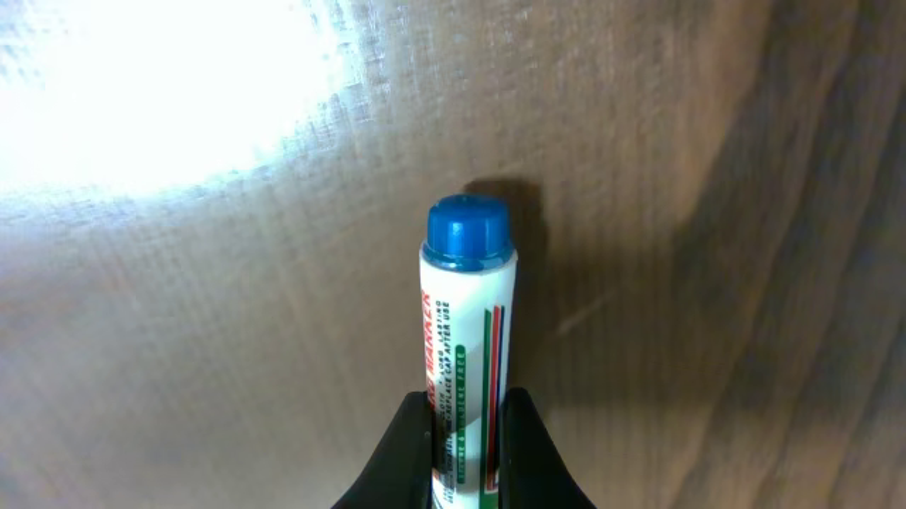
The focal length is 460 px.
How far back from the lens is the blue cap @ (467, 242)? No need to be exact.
7 cm.
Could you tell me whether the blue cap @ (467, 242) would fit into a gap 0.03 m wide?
Yes.
